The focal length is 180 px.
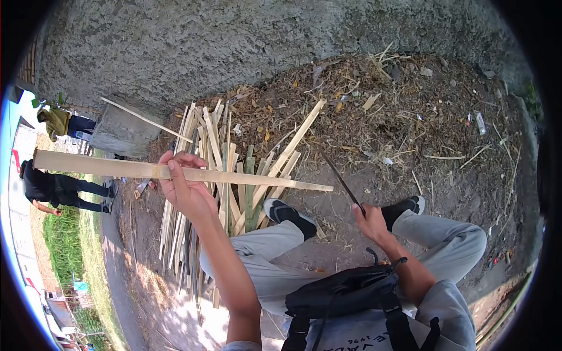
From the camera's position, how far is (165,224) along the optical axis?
1094mm

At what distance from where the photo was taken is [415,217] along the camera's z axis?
1.540 ft

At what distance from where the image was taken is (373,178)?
69.8 cm

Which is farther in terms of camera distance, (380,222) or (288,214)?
(288,214)

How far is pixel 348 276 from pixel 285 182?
1.014ft

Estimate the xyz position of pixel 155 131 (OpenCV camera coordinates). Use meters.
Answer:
(-0.932, -0.343, 1.155)

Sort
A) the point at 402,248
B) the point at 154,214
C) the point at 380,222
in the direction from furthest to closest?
the point at 154,214 → the point at 380,222 → the point at 402,248

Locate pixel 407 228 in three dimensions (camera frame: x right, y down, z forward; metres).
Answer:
(0.445, 0.176, 0.467)

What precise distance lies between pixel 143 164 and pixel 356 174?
2.485ft

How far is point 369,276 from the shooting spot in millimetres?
261

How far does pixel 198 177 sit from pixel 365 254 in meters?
0.703

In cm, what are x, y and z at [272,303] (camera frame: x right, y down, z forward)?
(-0.7, 35.2, 40.9)

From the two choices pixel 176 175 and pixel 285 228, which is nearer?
pixel 176 175

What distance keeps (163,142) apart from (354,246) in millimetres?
1399

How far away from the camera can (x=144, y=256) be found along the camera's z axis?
1285mm

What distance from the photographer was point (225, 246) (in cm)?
32.0

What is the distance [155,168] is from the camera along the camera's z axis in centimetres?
24.0

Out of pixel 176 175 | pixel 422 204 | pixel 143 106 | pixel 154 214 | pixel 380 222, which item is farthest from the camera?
pixel 154 214

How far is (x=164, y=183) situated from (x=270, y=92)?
83.2 cm

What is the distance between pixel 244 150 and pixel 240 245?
0.548 m

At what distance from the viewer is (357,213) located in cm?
44.7

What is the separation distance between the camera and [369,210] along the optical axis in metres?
0.431

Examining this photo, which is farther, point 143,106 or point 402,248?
point 143,106
